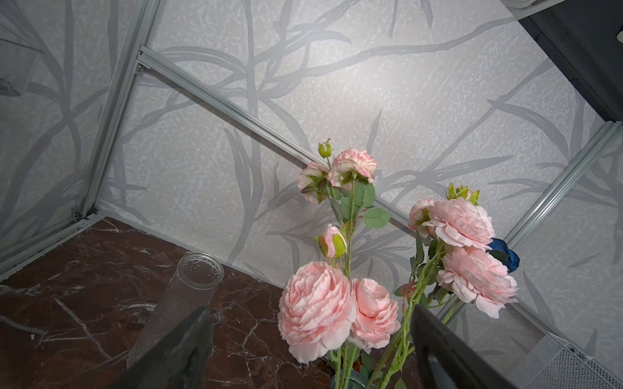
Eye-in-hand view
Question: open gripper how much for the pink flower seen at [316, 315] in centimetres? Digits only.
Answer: 6.6

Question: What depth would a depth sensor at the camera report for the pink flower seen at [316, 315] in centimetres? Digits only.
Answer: 17.4

